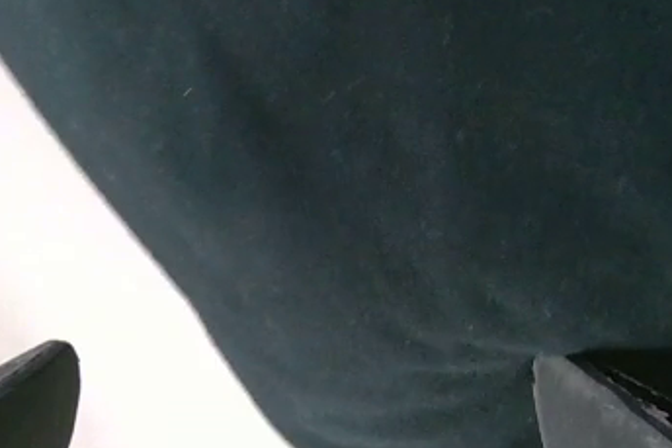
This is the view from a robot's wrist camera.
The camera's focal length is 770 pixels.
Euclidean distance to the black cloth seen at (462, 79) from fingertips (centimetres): 6.1
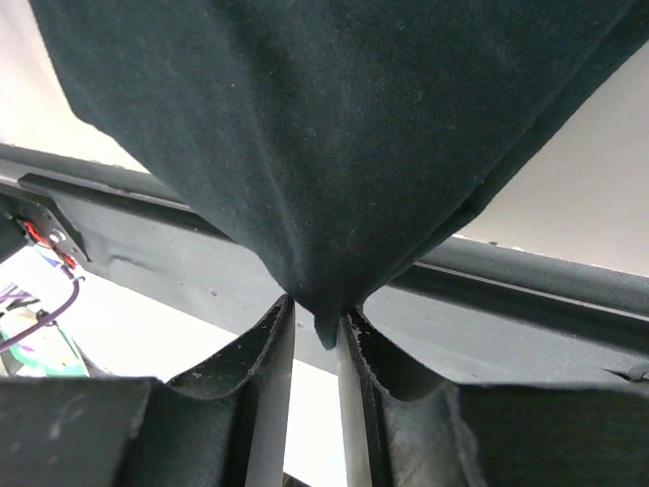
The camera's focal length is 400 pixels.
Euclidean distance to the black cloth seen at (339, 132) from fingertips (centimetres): 6.2
